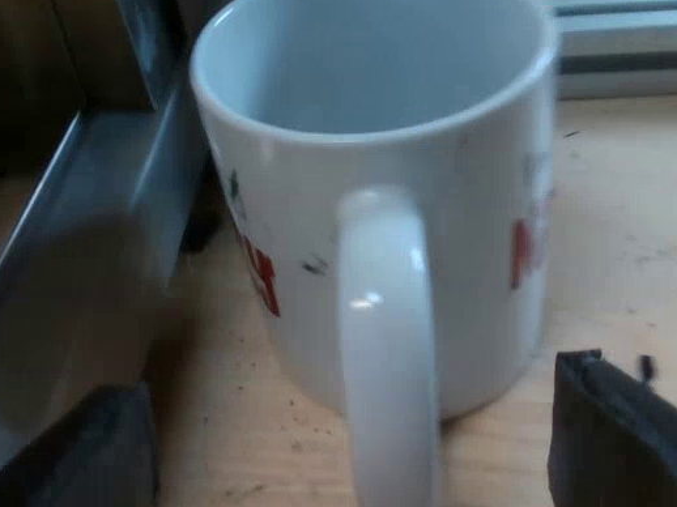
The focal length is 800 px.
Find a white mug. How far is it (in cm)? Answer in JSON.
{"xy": [377, 90], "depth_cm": 22.4}
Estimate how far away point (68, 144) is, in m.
0.231
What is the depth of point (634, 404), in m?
0.099
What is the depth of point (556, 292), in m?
0.240
